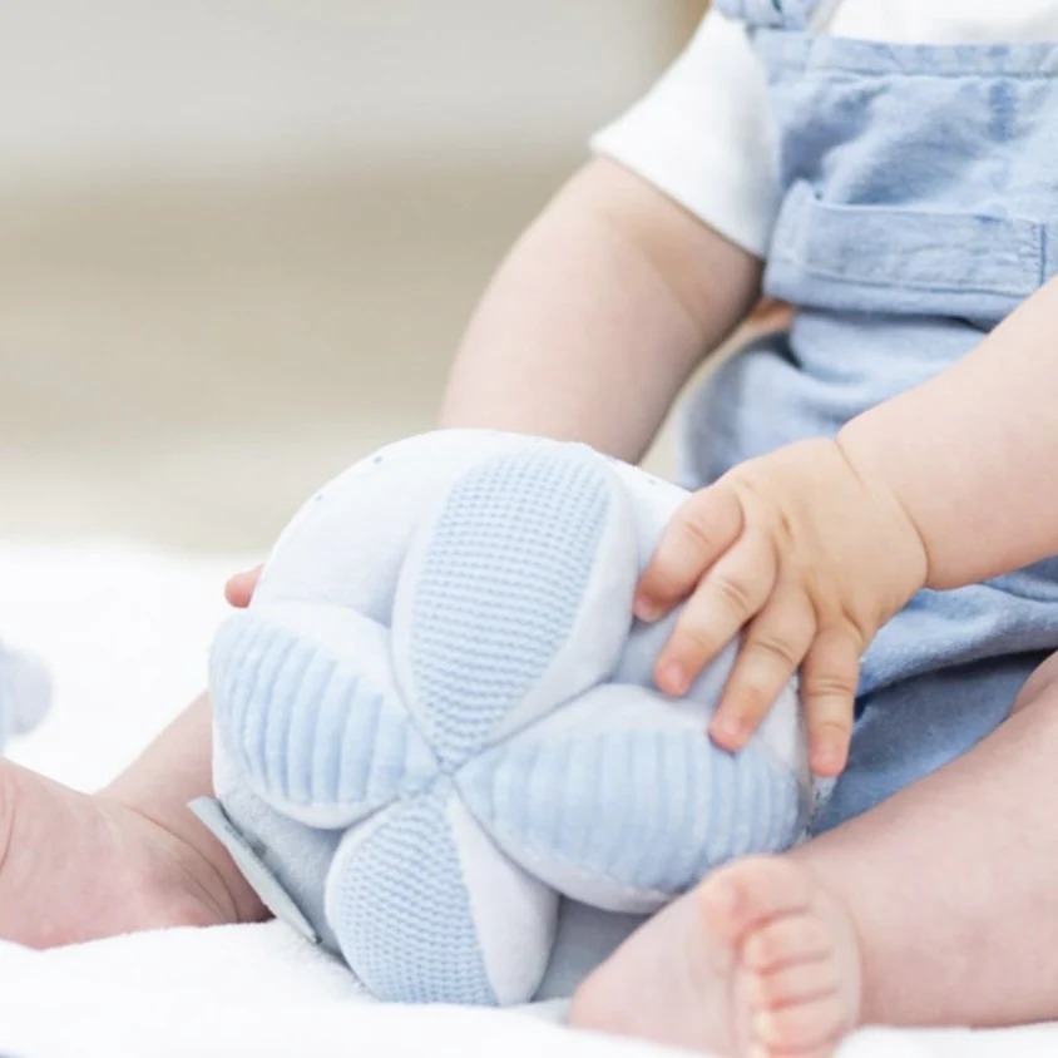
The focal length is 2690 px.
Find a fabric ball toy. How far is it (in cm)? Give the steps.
Position in the image: (476, 721)
Edges: (361, 465), (547, 962)
Apparent size = sqrt((547 - 361)^2 + (962 - 465)^2) = 531 px
Actual size: about 13.2 cm
Depth = focal length * actual size / apparent size = 2690 * 13.2 / 531 = 66.9 cm
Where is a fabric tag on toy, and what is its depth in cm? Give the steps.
Position in the image: (252, 866)
Edges: (197, 797), (315, 943)
Apparent size = sqrt((315 - 197)^2 + (943 - 797)^2) = 188 px
Actual size: about 5.0 cm
Depth = focal length * actual size / apparent size = 2690 * 5.0 / 188 = 71.5 cm
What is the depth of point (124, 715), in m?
1.018
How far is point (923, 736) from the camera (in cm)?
81.1
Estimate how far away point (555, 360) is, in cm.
94.4
